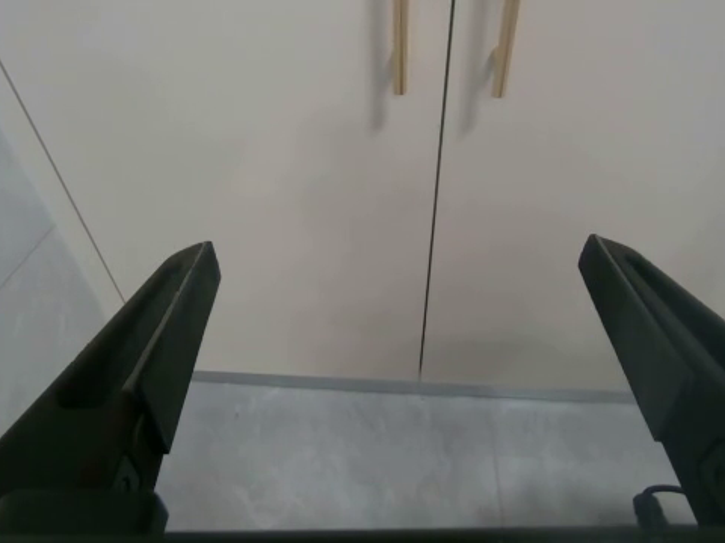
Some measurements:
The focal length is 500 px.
> What's the depth to the spot at pixel <435, 521>? A rough figure will do.
About 677 mm.
> Of the spot at pixel <295, 477> and the spot at pixel <337, 147>, is the latter farther from the camera? Yes or no?
No.
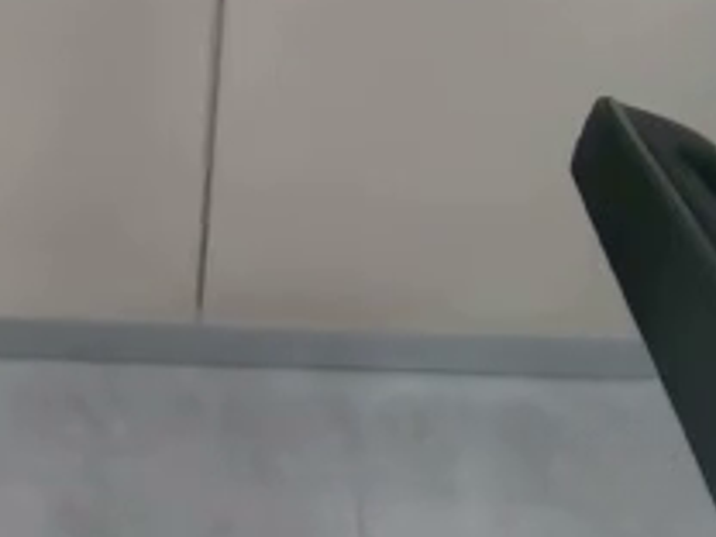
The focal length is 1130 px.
> What's the depth to the spot at pixel <569, 259>? A rough figure will do.
About 762 mm.
> Of the spot at pixel <518, 407> and the spot at pixel <528, 197>, is the latter farther from the camera? Yes or no?
No.
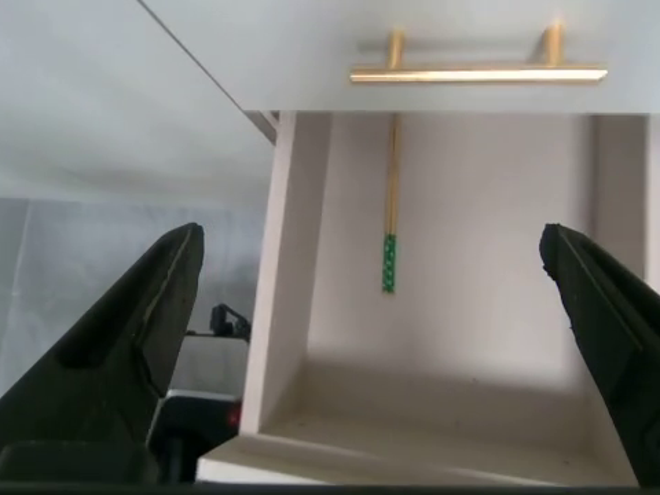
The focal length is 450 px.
> What's the depth to the spot at pixel <461, 281>? A rough figure will do.
About 521 mm.
> Of the spot at pixel <586, 469> and the spot at pixel <362, 216>, is the latter farther from the camera? Yes or no?
Yes.
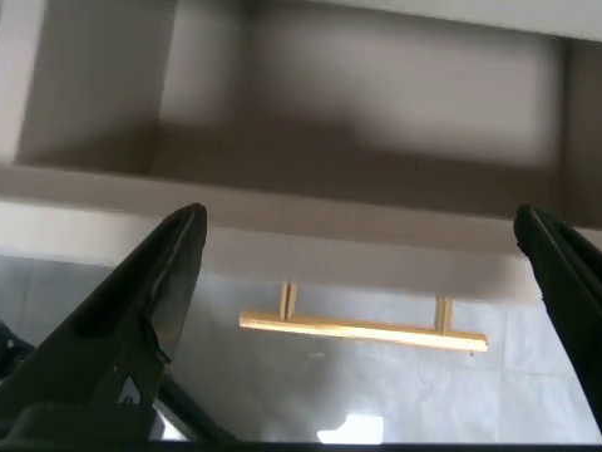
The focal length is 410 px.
> What's the depth to the spot at pixel <275, 352>? A rough figure will do.
About 653 mm.
> Of the spot at pixel <350, 365> and the spot at pixel <332, 188>, is the latter farther from the camera? Yes or no?
No.
